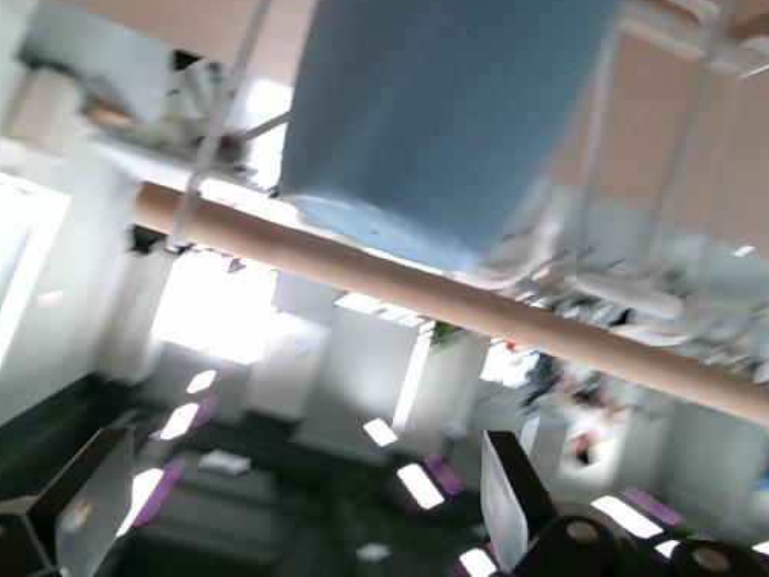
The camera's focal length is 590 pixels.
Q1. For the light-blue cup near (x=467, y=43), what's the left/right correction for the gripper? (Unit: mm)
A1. 35 right

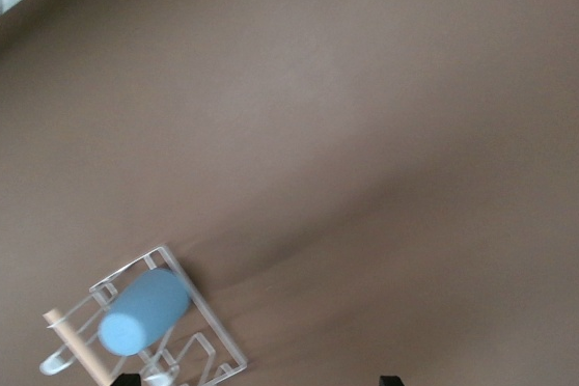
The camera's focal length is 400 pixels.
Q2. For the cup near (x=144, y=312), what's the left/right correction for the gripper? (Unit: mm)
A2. 151 left

